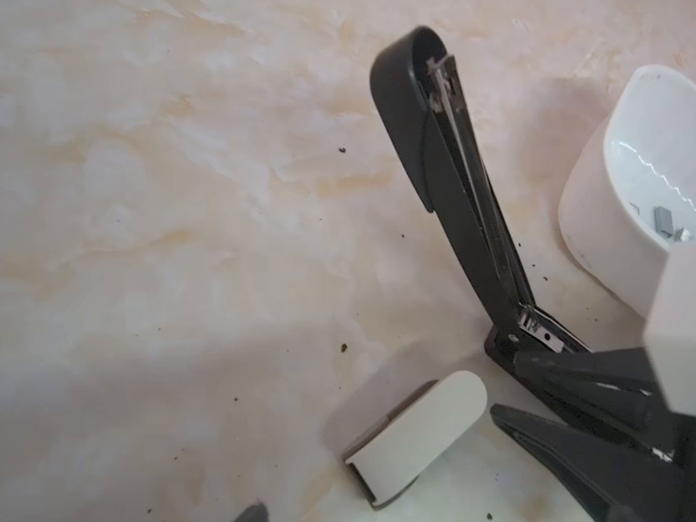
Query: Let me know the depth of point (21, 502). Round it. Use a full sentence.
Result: From the lens, point (21, 502) is about 7 in away.
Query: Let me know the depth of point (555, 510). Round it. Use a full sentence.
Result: From the lens, point (555, 510) is about 8 in away.
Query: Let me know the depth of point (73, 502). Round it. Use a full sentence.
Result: From the lens, point (73, 502) is about 7 in away.
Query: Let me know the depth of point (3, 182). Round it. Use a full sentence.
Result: From the lens, point (3, 182) is about 9 in away.
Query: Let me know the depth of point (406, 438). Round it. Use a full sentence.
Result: From the lens, point (406, 438) is about 7 in away.
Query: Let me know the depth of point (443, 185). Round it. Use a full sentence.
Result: From the lens, point (443, 185) is about 7 in away.
